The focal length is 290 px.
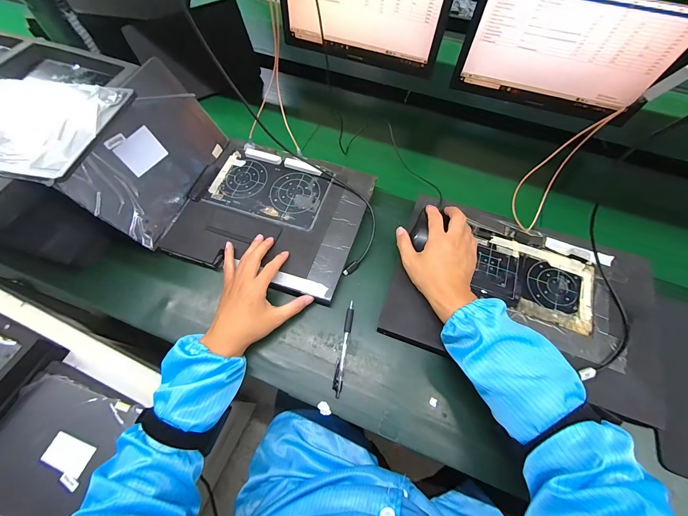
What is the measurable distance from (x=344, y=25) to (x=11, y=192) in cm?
65.3

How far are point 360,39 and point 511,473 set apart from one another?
818 millimetres

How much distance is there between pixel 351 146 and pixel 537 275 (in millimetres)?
428

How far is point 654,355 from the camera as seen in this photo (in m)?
0.417

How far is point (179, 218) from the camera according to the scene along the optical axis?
50.7cm

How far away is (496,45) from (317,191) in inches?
17.88

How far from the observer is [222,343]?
15.56 inches

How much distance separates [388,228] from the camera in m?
0.526

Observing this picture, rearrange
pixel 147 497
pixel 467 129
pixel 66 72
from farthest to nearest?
pixel 467 129 → pixel 66 72 → pixel 147 497

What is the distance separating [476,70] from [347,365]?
644 mm

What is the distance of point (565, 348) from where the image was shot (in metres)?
0.415

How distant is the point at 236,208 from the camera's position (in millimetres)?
513

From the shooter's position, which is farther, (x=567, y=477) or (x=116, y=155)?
(x=116, y=155)

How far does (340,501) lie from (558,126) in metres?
0.818

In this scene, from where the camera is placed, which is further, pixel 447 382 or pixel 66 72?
pixel 66 72

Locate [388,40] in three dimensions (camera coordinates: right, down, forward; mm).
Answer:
(97, -473, 635)

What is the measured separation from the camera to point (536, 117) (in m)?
0.658

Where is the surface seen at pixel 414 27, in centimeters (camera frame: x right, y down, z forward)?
(14.5, -47.3, 59.9)

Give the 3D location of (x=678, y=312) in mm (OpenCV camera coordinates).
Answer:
(644, 104, 562)

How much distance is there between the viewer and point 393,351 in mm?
441

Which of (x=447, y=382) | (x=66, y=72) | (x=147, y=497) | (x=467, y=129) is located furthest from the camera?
(x=467, y=129)

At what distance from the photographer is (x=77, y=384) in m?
0.485

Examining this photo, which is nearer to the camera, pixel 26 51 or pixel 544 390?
pixel 544 390
